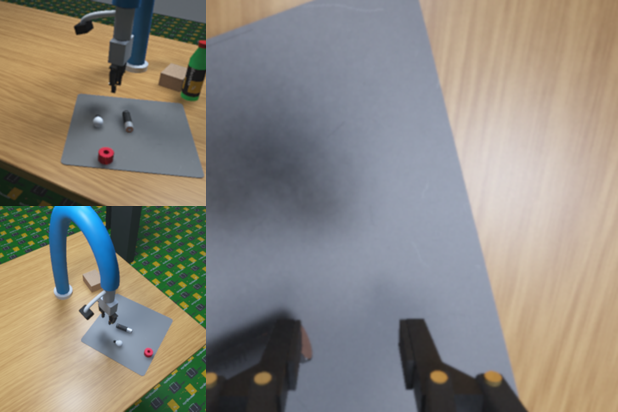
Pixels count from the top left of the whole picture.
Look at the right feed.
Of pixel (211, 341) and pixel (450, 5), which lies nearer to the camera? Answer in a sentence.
Pixel (211, 341) and pixel (450, 5) differ in depth, and the closer of them is pixel (450, 5).
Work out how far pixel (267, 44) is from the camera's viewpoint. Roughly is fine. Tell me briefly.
The estimated depth of pixel (267, 44) from the camera is 18cm.
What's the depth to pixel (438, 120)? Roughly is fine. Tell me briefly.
The scene depth at pixel (438, 120) is 21cm.
